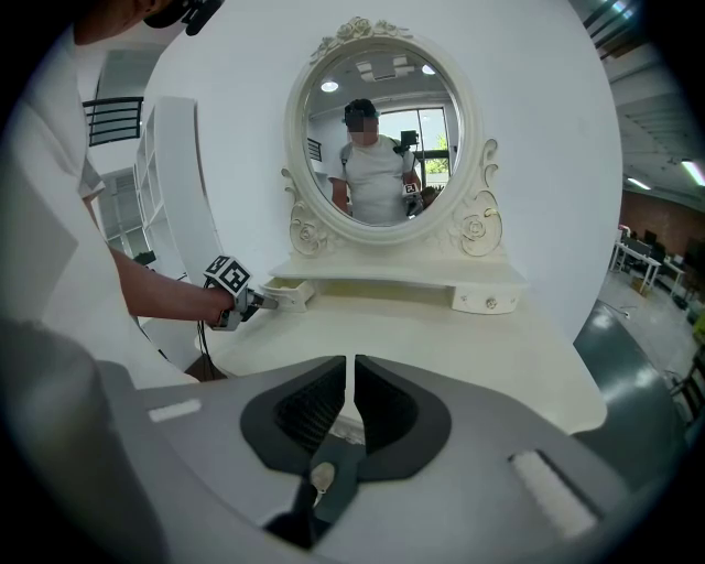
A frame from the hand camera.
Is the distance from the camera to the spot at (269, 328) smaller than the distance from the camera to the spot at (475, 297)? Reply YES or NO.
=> NO
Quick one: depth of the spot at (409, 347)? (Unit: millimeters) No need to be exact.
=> about 330 mm
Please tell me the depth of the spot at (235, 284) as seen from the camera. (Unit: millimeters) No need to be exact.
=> about 323 mm
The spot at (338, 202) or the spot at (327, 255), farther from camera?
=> the spot at (327, 255)
